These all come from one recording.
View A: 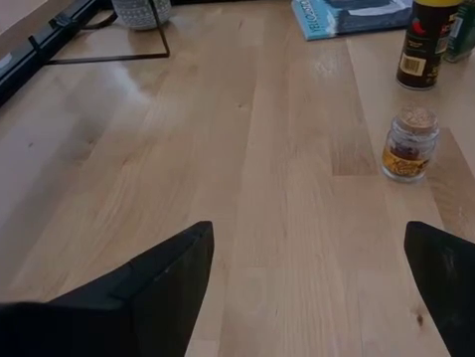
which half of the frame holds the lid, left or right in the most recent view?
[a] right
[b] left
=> a
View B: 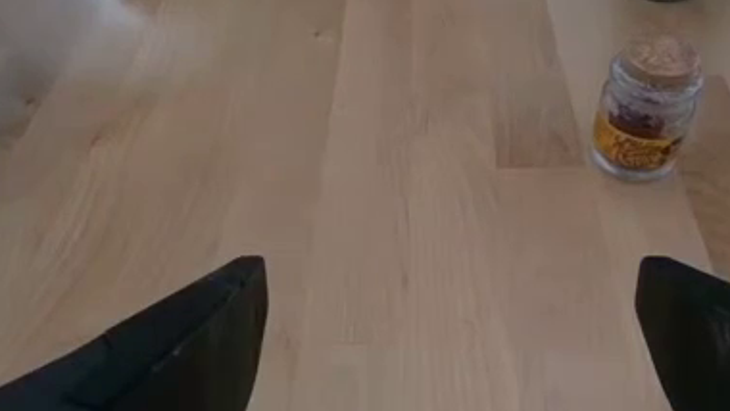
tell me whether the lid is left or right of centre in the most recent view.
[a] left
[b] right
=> b
